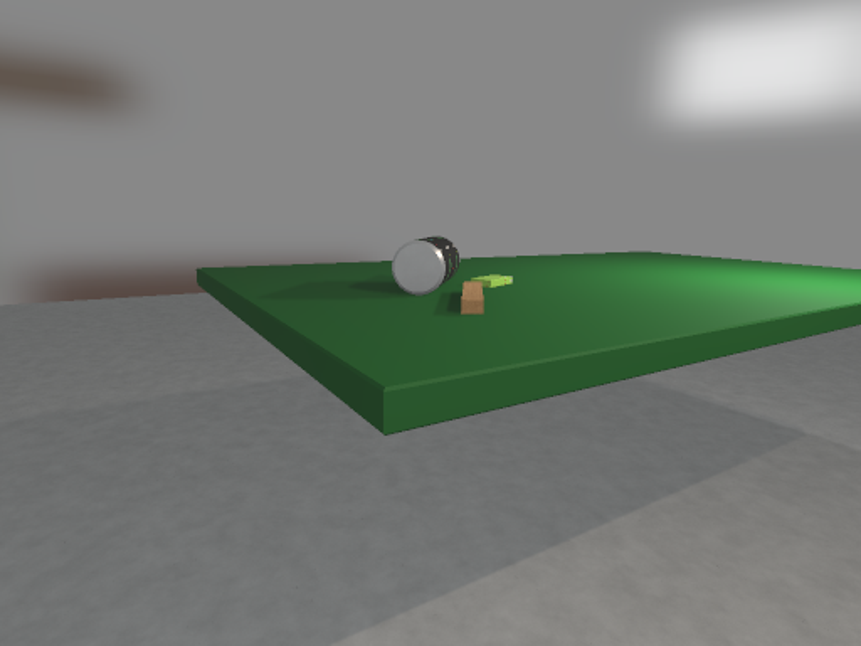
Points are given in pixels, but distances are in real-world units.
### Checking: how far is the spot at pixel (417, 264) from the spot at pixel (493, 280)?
about 134 mm

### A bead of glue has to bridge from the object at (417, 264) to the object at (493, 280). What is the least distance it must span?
about 23 mm

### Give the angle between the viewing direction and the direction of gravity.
about 78 deg

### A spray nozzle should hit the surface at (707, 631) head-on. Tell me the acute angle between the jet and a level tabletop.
about 90 deg

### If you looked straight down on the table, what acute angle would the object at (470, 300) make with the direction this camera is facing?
about 4 deg

